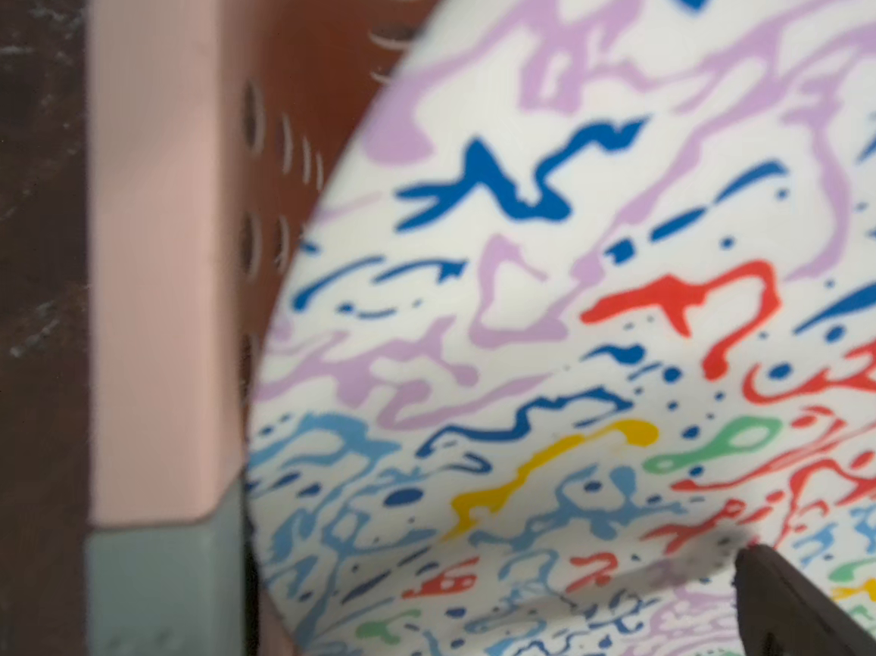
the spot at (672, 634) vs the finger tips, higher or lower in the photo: lower
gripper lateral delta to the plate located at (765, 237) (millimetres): 29 to the right
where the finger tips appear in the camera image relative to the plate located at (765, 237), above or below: below
